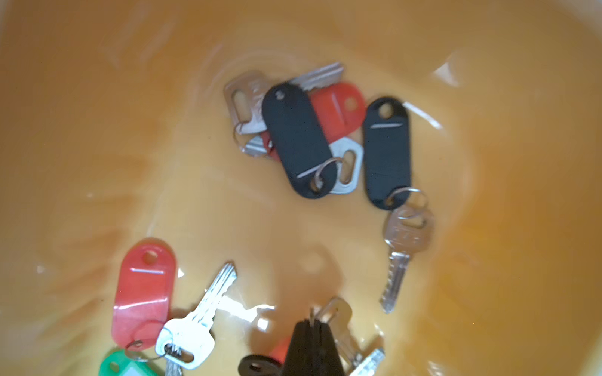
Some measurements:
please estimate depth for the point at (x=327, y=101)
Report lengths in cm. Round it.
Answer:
roughly 11 centimetres
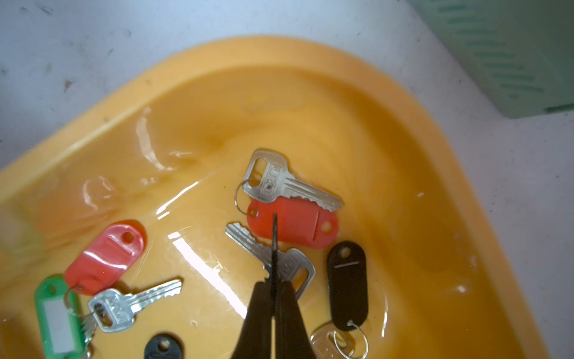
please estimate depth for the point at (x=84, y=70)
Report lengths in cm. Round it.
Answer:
roughly 10 centimetres
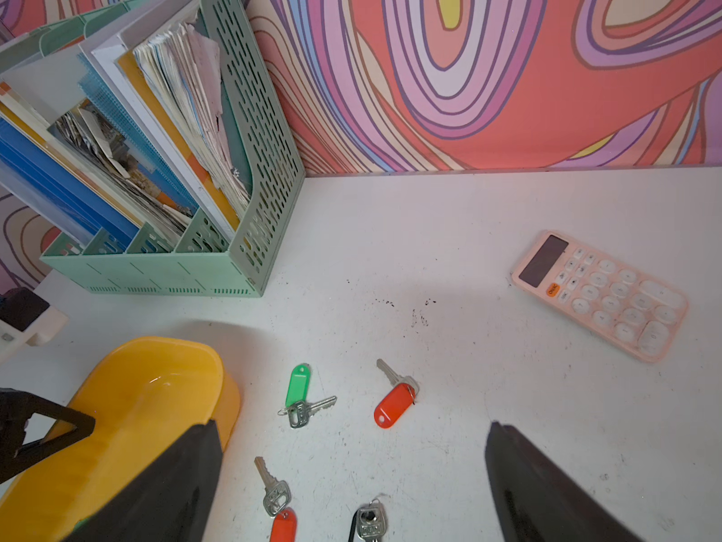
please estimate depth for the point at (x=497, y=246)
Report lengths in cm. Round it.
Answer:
roughly 40 centimetres
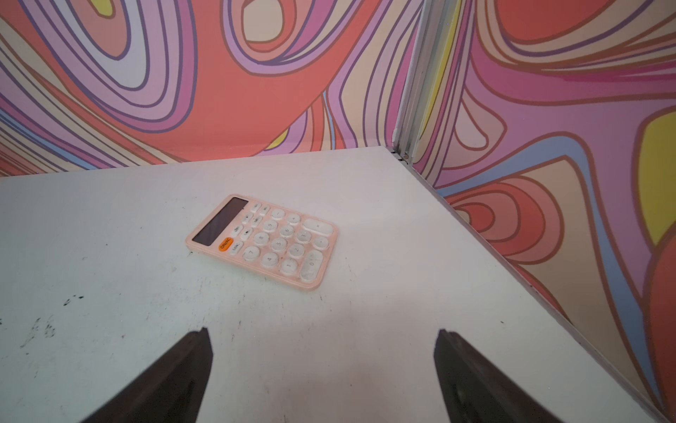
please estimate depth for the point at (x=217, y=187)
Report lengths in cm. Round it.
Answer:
roughly 33 centimetres
